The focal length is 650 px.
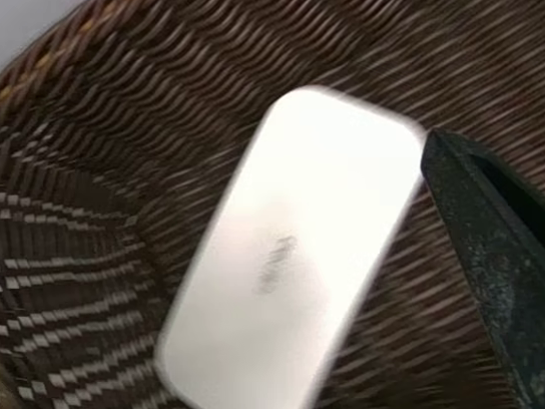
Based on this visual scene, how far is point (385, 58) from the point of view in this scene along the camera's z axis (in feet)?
0.896

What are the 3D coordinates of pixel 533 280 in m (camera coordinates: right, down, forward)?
(0.035, 0.010, 0.097)

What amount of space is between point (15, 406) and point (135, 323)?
7.7 cm

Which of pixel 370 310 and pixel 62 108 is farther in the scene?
pixel 370 310

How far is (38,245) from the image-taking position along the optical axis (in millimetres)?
254

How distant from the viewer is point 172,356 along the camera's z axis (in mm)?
263

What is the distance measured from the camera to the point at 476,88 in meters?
0.262

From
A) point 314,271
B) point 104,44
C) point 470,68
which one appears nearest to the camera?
point 104,44

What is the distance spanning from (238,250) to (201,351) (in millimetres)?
44

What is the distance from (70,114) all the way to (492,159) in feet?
0.534

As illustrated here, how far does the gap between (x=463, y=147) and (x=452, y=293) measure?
0.481 ft

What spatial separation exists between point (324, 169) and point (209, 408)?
104 millimetres

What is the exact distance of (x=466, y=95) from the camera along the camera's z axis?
0.263 meters

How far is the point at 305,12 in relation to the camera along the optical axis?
0.241m

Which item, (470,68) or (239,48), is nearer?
(239,48)

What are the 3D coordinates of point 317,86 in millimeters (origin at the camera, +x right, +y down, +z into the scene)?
(18, -50, 281)

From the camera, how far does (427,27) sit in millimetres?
269

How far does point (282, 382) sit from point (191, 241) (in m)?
0.080

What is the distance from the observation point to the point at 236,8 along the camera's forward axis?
0.730 feet

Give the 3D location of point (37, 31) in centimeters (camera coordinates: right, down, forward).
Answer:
(-8.1, -6.0, 21.0)

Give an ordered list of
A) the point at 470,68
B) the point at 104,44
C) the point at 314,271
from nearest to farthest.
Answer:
the point at 104,44
the point at 314,271
the point at 470,68

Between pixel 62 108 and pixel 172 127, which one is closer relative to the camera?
pixel 62 108

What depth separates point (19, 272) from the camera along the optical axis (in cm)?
23.9
